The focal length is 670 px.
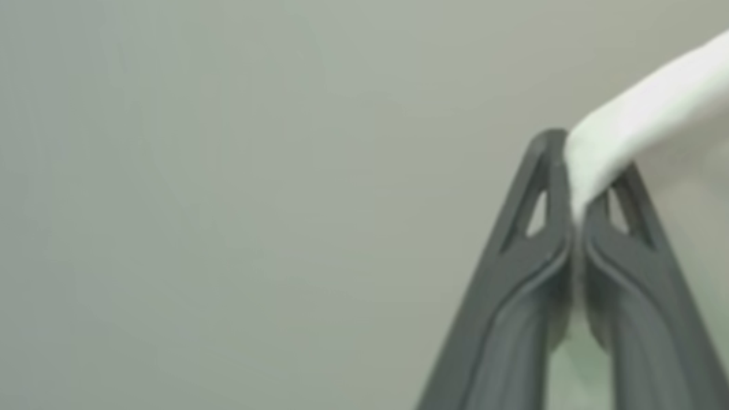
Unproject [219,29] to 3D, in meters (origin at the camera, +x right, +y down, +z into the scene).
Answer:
(-0.083, -0.104, 0.415)

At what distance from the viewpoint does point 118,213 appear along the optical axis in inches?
17.77

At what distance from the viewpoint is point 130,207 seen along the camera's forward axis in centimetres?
44.9

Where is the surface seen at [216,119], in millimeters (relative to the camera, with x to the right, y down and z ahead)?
(-86, -53, 431)

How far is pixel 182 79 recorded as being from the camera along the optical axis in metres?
0.424

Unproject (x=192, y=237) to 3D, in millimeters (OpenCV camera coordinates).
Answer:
(-101, 17, 454)

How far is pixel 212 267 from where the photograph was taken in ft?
1.509

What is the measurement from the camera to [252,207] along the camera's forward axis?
44.7 cm

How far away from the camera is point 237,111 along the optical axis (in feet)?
1.409

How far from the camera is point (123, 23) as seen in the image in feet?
1.364

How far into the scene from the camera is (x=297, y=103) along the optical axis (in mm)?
427

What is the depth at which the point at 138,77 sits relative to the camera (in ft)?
1.392
